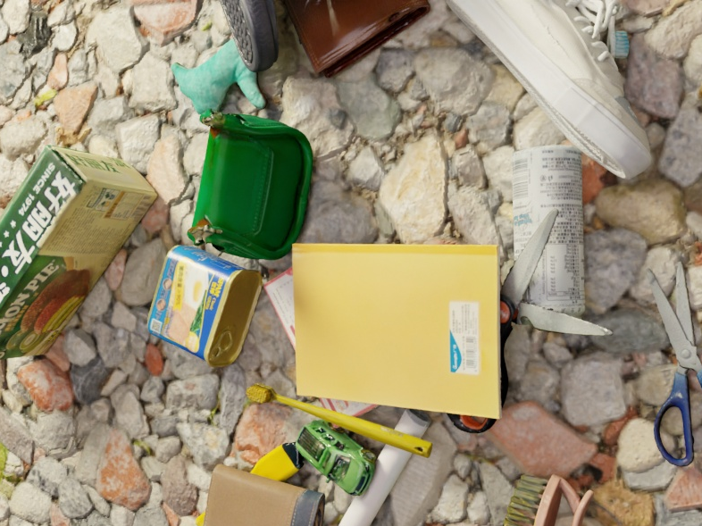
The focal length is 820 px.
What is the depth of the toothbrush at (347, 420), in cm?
75.8
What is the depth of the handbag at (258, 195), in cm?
75.4
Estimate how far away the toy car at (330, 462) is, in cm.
77.1
